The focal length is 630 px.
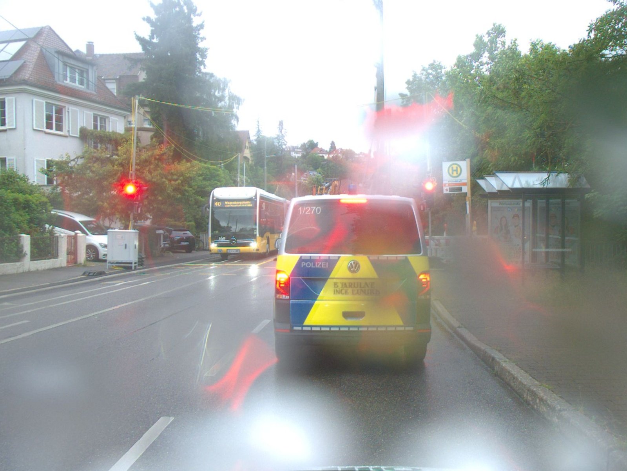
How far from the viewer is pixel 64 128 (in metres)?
37.0

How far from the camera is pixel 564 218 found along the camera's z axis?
61.4ft

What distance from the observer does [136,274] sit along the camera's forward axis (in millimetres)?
21483

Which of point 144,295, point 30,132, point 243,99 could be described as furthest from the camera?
point 243,99

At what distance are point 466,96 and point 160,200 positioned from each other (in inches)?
633

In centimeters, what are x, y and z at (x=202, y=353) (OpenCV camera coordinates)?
(-140, 142, 808)

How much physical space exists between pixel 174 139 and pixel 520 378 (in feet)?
155

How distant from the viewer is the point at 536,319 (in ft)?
33.7

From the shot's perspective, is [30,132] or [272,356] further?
[30,132]

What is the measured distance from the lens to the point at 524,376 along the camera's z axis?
6282mm

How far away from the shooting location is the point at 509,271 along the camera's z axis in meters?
20.8

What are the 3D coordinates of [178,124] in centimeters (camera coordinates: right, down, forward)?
(-962, -756, 4553)

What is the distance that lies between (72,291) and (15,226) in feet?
16.9

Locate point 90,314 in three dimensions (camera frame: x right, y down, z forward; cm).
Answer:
(-394, 133, 1137)

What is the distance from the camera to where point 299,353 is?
698cm

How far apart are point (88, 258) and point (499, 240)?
1689 cm

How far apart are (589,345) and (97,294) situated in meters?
11.0

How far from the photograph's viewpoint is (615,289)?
12.1 meters

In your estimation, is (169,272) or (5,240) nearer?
(5,240)

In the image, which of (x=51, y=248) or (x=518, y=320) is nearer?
(x=518, y=320)

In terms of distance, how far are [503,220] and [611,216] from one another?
121 inches

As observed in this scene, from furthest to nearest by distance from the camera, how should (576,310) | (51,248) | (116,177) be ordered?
(116,177) > (51,248) > (576,310)

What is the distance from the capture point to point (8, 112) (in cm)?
3439
